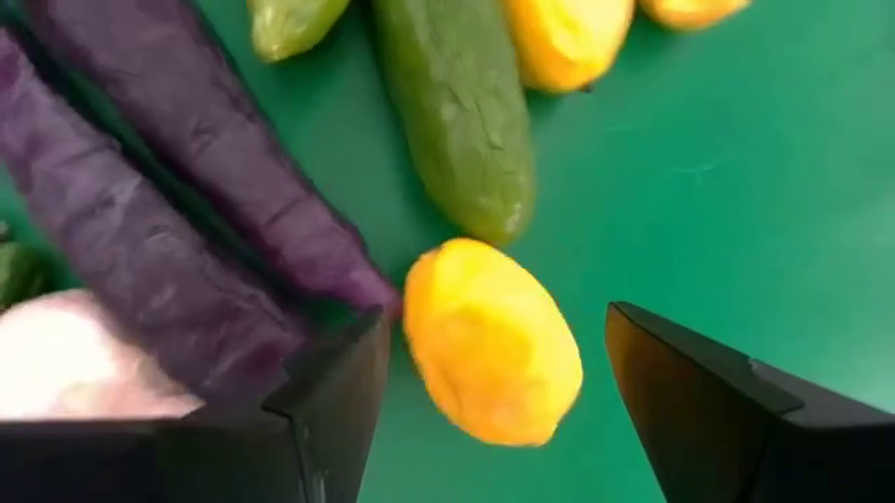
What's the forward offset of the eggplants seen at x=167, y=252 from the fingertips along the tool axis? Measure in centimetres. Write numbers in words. Two centimetres
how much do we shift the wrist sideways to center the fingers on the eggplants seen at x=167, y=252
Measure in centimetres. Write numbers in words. Left nine centimetres
